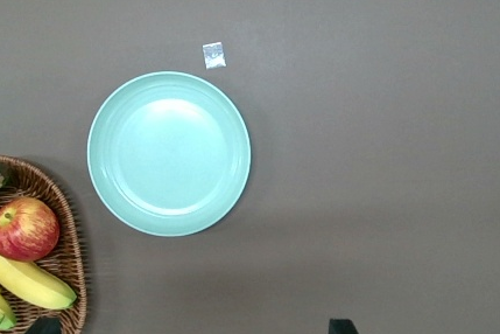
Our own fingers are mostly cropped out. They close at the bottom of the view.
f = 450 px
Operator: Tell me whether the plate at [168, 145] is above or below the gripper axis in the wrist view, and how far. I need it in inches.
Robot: up: 1.6 in
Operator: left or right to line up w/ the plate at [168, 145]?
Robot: left
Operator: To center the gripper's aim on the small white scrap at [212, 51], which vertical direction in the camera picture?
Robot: up
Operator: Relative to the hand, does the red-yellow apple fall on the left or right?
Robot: left
